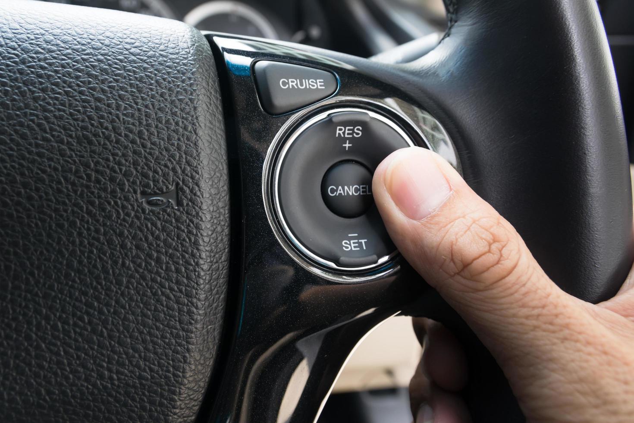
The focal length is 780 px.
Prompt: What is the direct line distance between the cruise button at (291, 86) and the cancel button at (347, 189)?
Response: 1.1 in

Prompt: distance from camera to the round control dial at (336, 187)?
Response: Roughly 7.6 in from the viewpoint.

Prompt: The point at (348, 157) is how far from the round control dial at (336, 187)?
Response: That's roughly 0.3 in.

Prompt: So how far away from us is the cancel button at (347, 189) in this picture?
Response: Maybe 7.6 in.

